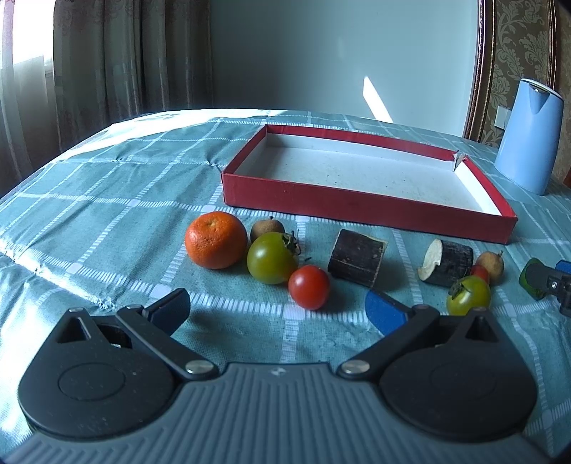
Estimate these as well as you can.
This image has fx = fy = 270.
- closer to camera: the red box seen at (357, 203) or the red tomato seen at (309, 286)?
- The closer one is the red tomato.
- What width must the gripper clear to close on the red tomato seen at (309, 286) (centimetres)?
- Approximately 2.7 cm.
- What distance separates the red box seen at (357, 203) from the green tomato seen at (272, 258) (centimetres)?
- I get 10.2 cm.
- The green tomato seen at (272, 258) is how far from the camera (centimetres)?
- Estimated at 16.0 cm.
